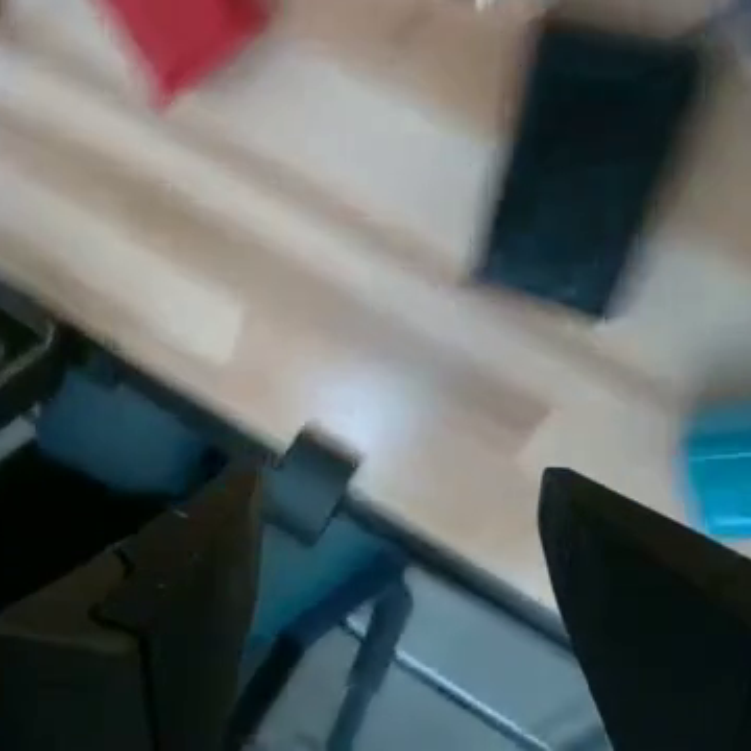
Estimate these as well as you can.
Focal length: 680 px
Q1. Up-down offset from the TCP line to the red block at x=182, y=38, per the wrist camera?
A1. Up by 7.6 centimetres.

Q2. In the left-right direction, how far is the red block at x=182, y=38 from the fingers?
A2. Left by 4.9 centimetres.

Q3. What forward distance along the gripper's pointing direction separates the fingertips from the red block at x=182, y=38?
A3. 9.0 centimetres.

